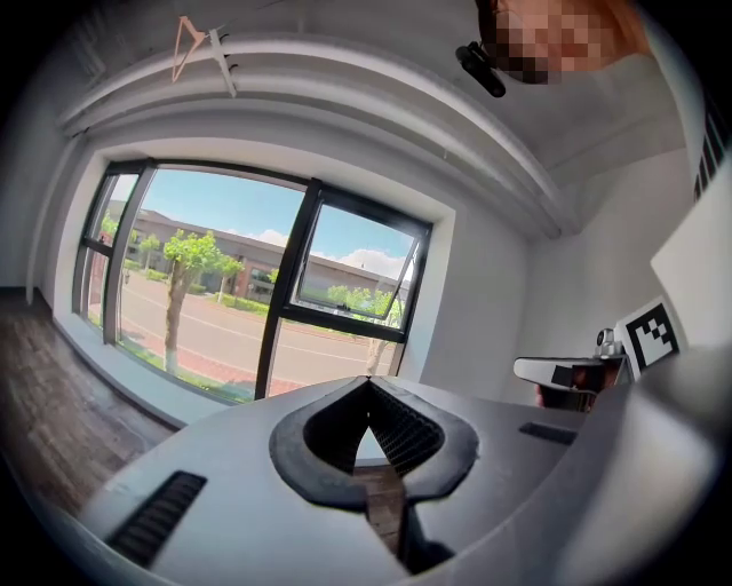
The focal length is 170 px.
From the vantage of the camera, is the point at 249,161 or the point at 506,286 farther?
the point at 506,286

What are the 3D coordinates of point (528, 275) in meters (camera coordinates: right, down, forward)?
(1.508, -0.168, 1.267)

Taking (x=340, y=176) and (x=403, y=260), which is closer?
(x=340, y=176)

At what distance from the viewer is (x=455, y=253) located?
3.244 feet

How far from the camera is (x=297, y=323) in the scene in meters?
1.13

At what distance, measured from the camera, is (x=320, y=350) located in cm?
118.4

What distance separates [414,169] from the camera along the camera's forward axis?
0.91 m

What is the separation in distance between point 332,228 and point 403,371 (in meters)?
1.15

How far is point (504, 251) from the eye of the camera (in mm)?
1141

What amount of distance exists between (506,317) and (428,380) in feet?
2.73

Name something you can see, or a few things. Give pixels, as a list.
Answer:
- window [216, 286]

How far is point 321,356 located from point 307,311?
37.8cm

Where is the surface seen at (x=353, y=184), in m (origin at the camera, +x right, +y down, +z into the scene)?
(-0.086, -0.696, 1.002)

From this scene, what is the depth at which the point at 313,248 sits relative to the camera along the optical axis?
1.22m

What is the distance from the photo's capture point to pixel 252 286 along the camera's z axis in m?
1.02

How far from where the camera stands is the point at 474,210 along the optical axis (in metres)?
1.04

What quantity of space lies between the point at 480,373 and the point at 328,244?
1.49m
